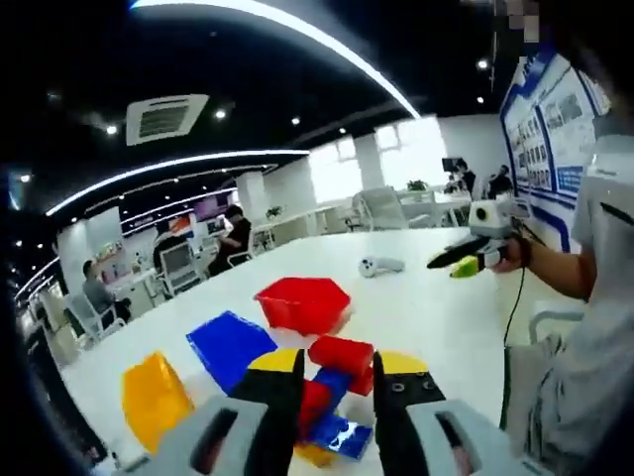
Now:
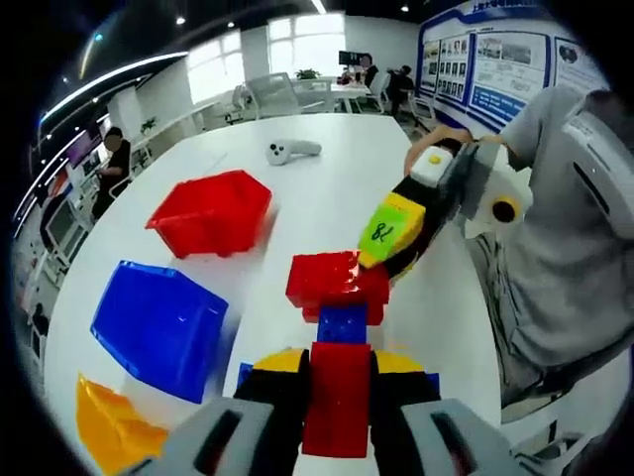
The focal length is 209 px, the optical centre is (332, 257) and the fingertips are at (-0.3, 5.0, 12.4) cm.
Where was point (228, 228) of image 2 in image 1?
[309, 317]
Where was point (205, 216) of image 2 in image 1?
[293, 303]
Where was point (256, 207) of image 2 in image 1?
[334, 307]
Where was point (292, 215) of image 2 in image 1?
[362, 319]
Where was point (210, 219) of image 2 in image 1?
[296, 306]
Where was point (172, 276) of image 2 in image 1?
[260, 331]
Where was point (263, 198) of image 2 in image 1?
[341, 302]
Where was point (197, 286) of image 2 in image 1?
[274, 341]
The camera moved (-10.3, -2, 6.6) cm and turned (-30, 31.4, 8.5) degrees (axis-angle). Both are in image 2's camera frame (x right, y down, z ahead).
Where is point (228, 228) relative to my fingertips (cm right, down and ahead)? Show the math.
In image 1: (309, 317)
Lens distortion: too large to triangulate
Estimated depth ≈ 23.4 cm
Right of the camera ≈ -12.9 cm
Down from the camera ≈ -3.6 cm
From the fingertips = (right, down, depth) − fingertips = (-12.9, -3.6, 23.4) − (-0.3, 5.0, 12.4) = (-12.6, -8.6, 11.0) cm
If I closed now, would that point be between the fingertips? no
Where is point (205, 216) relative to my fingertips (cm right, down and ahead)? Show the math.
In image 1: (293, 303)
Lens distortion: too large to triangulate
Estimated depth ≈ 21.1 cm
Right of the camera ≈ -15.0 cm
Down from the camera ≈ -4.8 cm
From the fingertips = (right, down, depth) − fingertips = (-15.0, -4.8, 21.1) − (-0.3, 5.0, 12.4) = (-14.7, -9.8, 8.7) cm
If I closed now, would that point be between the fingertips? no
